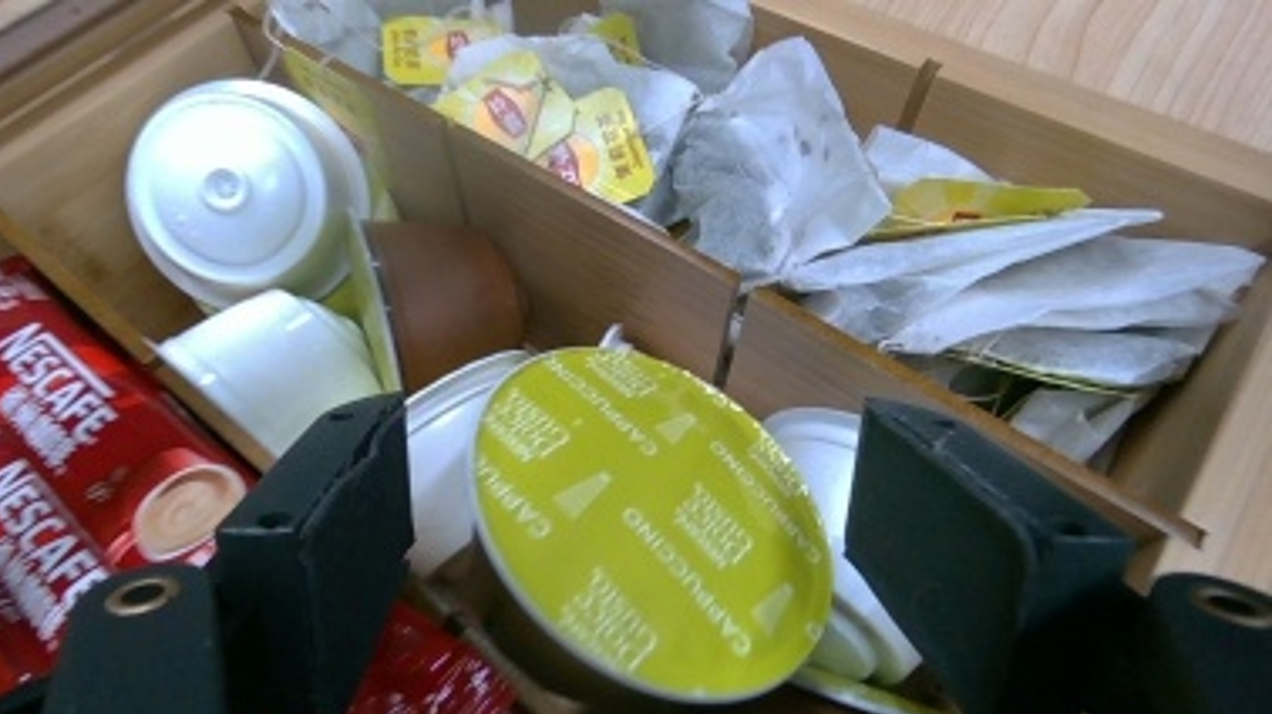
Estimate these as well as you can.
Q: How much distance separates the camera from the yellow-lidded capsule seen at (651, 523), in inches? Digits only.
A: 3.5
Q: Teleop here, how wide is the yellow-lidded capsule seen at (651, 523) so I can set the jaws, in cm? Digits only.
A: 5.1
